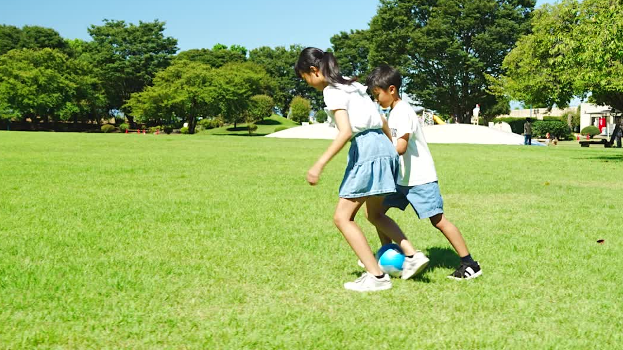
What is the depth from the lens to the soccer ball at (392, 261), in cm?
492.2
